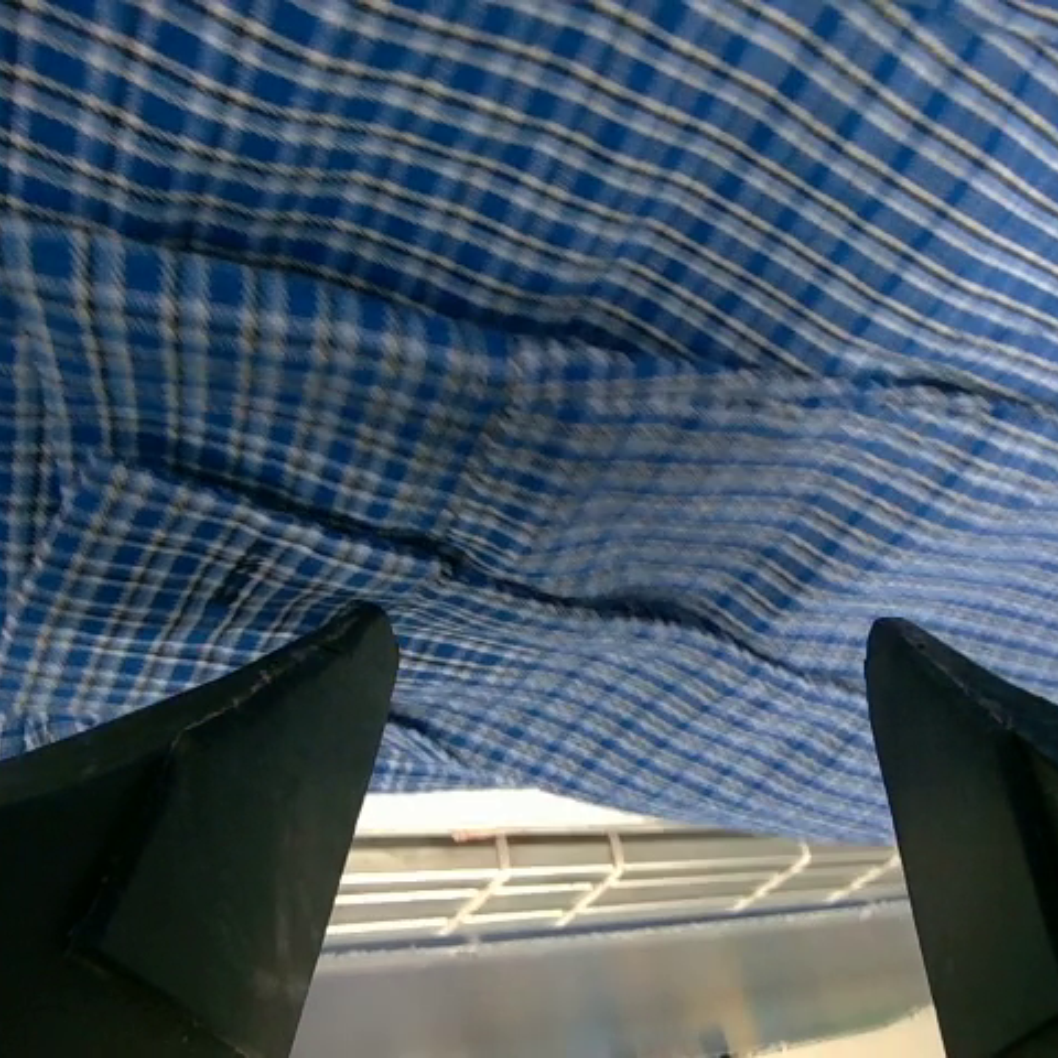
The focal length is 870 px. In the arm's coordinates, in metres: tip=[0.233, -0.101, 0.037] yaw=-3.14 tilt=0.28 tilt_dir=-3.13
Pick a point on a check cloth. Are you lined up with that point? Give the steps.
Check cloth: pixel (695, 331)
Spot straight below the gripper: (601, 560)
Offset right in the picture ~ 0.018 m
Offset up in the picture ~ 0.045 m
Picture right, in the arm's axes = (cos(yaw), sin(yaw)) = (cos(-3.14), sin(-3.14)) = (-1.000, -0.002)
Picture up, in the arm's axes = (-sin(yaw), cos(yaw)) = (0.002, -1.000)
Move = offset right * picture right + offset up * picture up = 0.018 * (-1.000, -0.002) + 0.045 * (0.002, -1.000) = (-0.018, -0.045) m
New position = tip + move = (0.233, -0.101) + (-0.018, -0.045) = (0.215, -0.146) m
Length of the move = sqrt((-0.018)**2 + (-0.045)**2) = 0.048 m
Lined up (within 0.02 m)? 0.048 >= 0.02, so no
